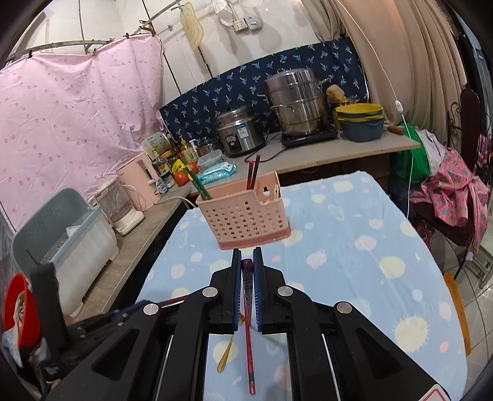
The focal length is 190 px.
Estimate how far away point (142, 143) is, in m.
1.134
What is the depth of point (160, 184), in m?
0.970
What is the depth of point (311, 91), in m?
0.728
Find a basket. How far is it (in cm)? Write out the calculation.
Pixel: (242, 217)
Opposite edges: (207, 223), (283, 203)
Size in the image = √((283 - 207)² + (223 - 203)²) = 79 px
Physical size ≈ 18.2 cm
Distance = focal length · physical size / size in the image = 190 · 18.2 / 79 = 43.8 cm
